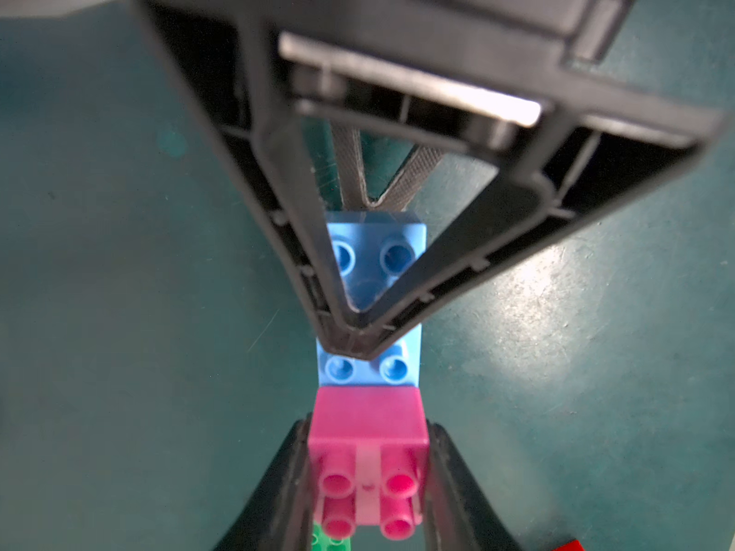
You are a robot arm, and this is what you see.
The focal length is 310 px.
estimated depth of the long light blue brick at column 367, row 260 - 0.088 m.
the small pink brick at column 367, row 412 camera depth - 0.087 m.
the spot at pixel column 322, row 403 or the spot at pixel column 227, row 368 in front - The spot at pixel column 322, row 403.
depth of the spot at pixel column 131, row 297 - 0.169 m.
